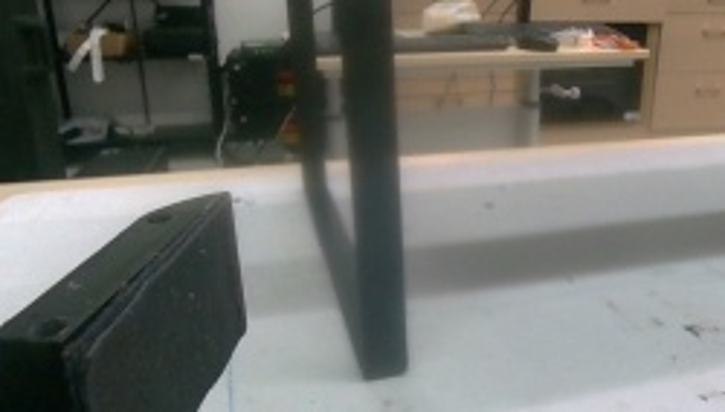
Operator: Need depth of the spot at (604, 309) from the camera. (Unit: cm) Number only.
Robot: 25.3
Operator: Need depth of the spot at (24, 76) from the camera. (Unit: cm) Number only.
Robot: 216.2
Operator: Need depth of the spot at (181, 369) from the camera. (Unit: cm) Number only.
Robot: 8.1
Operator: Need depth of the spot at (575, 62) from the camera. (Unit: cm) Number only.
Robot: 132.4
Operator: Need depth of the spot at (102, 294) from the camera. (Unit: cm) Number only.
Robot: 7.0
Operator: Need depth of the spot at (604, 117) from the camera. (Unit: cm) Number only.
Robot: 278.9
